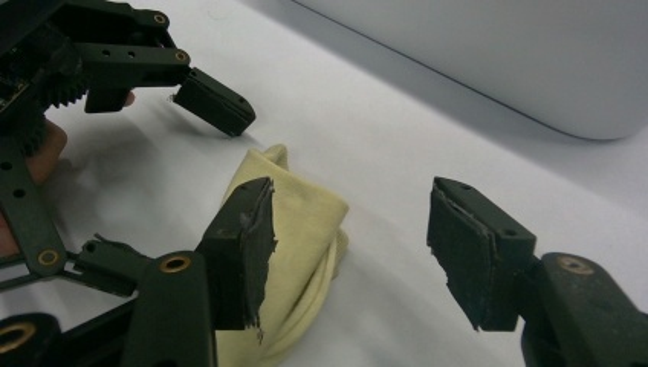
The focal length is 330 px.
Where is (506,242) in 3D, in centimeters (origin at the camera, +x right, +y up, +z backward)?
(3.8, -1.2, -6.8)

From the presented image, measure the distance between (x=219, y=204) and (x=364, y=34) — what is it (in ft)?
0.519

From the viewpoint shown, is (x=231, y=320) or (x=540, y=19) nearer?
(x=231, y=320)

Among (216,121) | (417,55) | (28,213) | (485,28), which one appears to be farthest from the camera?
(417,55)

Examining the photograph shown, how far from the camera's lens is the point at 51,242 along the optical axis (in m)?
0.110

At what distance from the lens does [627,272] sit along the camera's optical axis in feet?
0.433

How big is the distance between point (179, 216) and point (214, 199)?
2.0 cm

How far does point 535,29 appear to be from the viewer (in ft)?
0.478

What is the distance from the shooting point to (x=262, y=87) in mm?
223

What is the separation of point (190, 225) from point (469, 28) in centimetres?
17.5

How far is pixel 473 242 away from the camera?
0.076 m

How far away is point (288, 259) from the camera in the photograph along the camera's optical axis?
114 mm

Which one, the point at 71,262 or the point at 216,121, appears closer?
the point at 71,262

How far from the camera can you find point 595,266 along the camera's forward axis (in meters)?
0.064

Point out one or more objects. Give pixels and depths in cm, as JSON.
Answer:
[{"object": "cloth", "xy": [301, 230], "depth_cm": 12.3}]

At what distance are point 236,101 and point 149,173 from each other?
0.220 ft

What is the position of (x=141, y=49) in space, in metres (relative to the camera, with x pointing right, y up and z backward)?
(-0.085, 0.062, -0.153)

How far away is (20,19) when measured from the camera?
4.72 inches
